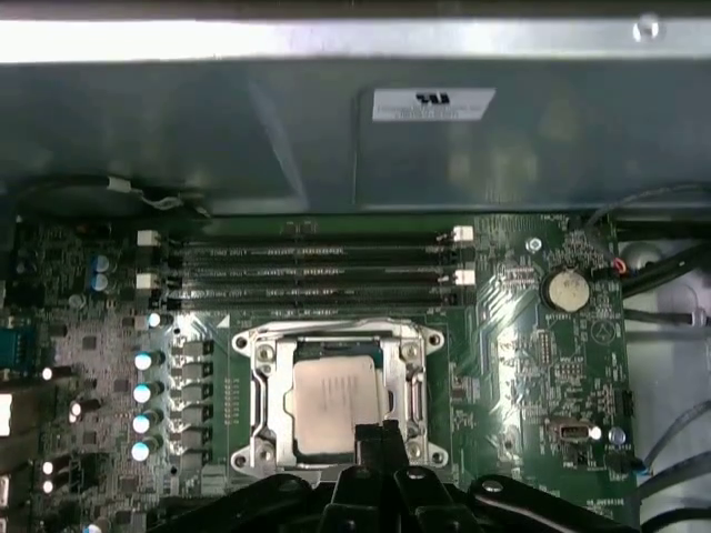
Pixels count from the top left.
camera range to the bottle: Not in frame.
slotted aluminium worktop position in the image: Not in view.
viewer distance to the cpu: 204 mm.
